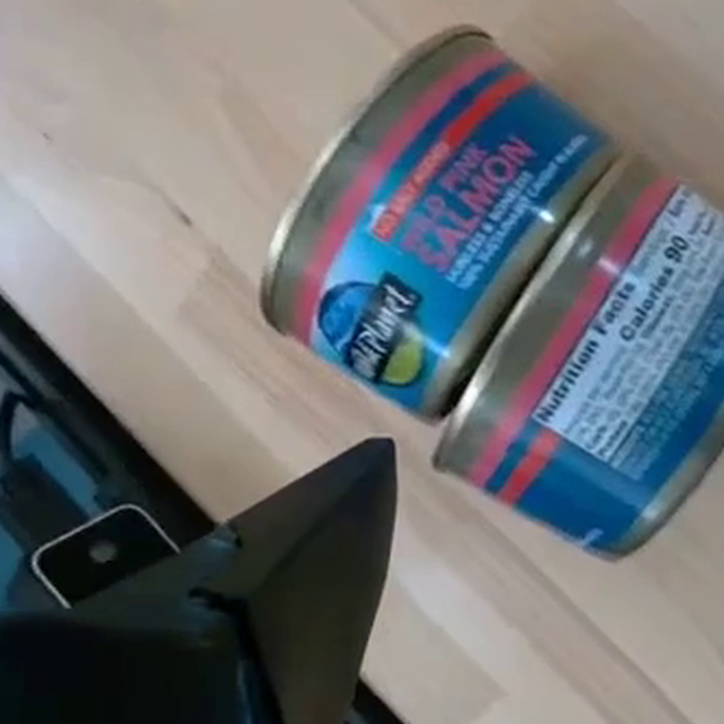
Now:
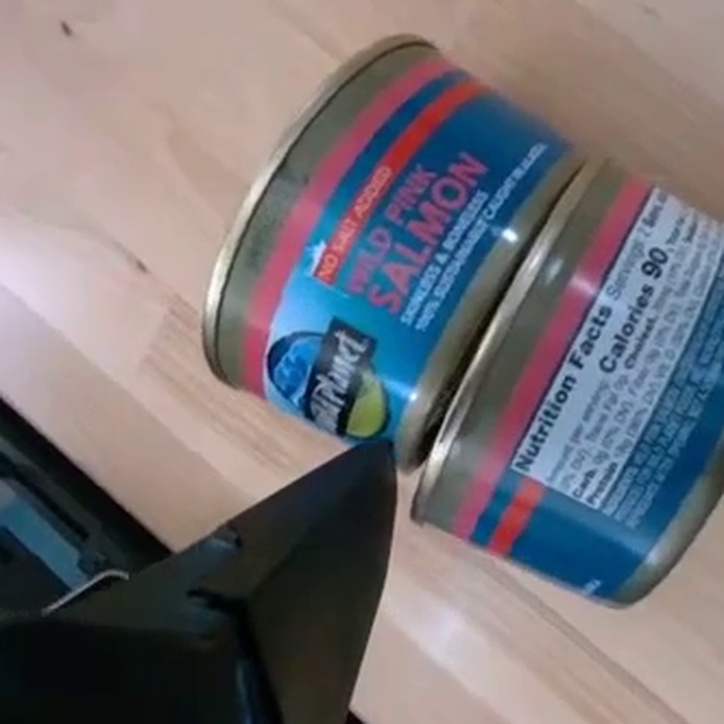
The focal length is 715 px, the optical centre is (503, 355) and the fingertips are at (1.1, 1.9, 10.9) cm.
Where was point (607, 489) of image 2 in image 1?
[616, 444]
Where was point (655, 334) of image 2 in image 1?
[671, 311]
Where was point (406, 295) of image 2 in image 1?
[453, 257]
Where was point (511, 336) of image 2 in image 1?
[541, 305]
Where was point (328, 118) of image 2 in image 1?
[395, 95]
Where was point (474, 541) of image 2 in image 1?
[487, 489]
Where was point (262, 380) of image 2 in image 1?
[311, 325]
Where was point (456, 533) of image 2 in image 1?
[473, 480]
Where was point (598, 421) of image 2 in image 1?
[614, 382]
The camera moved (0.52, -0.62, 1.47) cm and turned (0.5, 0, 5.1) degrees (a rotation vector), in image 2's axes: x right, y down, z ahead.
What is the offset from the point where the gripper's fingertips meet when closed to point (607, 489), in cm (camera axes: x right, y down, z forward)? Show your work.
In image 1: (616, 444)
Lens distortion: small
Corrected for the turn = (616, 444) rotated by (-0.5, 0, -5.1) degrees = (624, 440)
Disparity in y = 440 − 489 = -49 px
Pixels from centre = 440 − 355 = 85 px
Depth = (focal length × move down − pixels from centre × move ahead) ÷ disparity = (715 × (-0.62) − 85 × 1.47) ÷ (-49) = (-443.3 − 124.95) ÷ (-49) = -568.25 ÷ (-49) = 11.6 cm
Right of the camera = (x − centre x) × depth ÷ focal length = (607 − 503) × 11.6 ÷ 715 = 1.7 cm
Down from the camera = (y − centre y) × depth ÷ focal length = (489 − 355) × 11.6 ÷ 715 = 2.2 cm
Offset = (right, down, depth) − fingertips = (1.7, 2.2, 11.6) − (1.1, 1.9, 10.9) = (0.6, 0.3, 0.7) cm
If I closed now, would that point be between the fingertips? maybe
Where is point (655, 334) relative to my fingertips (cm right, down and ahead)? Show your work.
In image 1: (671, 311)
Lens distortion: small
Corrected for the turn = (671, 311) rotated by (-0.5, 0, -5.1) degrees = (667, 303)
Disparity in y = 303 − 334 = -31 px
Pixels from centre = 303 − 355 = -52 px
Depth = (focal length × move down − pixels from centre × move ahead) ÷ disparity = (715 × (-0.62) − (-52) × 1.47) ÷ (-31) = (-443.3 − (-76.44)) ÷ (-31) = -366.86 ÷ (-31) = 11.8 cm
Right of the camera = (x − centre x) × depth ÷ focal length = (655 − 503) × 11.8 ÷ 715 = 2.5 cm
Down from the camera = (y − centre y) × depth ÷ focal length = (334 − 355) × 11.8 ÷ 715 = -0.3 cm
Offset = (right, down, depth) − fingertips = (2.5, -0.3, 11.8) − (1.1, 1.9, 10.9) = (1.4, -2.2, 0.9) cm
If I closed now, would that point be between the fingertips? no
